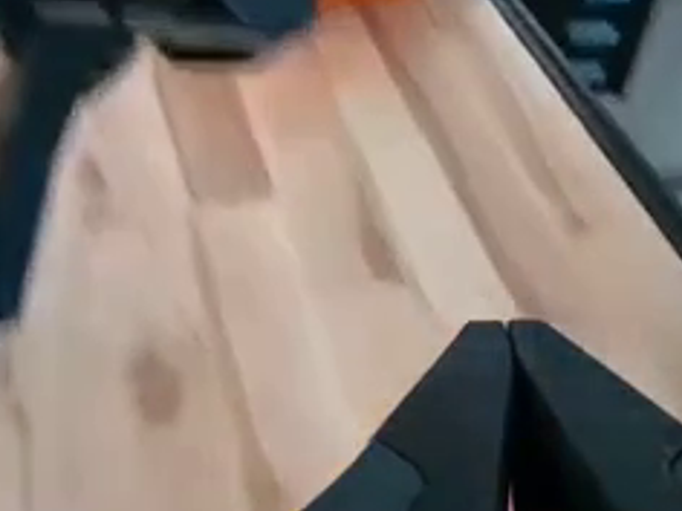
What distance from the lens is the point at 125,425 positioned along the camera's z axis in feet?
1.152

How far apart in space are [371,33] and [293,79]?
0.235 ft

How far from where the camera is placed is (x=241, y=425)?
0.355m

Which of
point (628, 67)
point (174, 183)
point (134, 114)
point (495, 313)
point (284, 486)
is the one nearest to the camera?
point (284, 486)

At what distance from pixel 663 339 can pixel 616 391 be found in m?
0.339

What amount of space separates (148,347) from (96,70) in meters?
0.152

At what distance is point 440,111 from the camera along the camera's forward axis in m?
0.511

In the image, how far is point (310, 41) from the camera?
0.553 metres

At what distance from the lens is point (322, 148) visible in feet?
1.571

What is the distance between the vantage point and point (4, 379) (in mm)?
362

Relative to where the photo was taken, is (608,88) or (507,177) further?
(608,88)

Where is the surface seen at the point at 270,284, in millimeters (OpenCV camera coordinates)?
(-29, 12, 409)

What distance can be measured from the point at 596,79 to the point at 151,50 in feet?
1.493

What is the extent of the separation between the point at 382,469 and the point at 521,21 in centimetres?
56.2

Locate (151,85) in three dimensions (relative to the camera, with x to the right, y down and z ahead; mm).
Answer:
(-100, -91, 506)

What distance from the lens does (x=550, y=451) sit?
0.080m

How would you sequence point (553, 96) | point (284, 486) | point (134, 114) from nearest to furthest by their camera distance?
point (284, 486) → point (134, 114) → point (553, 96)

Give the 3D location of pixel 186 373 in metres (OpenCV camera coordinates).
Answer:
(-0.058, 0.045, 0.371)

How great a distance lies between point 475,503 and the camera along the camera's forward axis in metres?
0.064

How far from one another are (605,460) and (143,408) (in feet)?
1.002

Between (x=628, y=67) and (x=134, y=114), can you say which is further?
(x=628, y=67)

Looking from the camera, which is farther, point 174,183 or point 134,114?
point 134,114

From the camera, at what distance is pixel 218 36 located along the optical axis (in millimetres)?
282
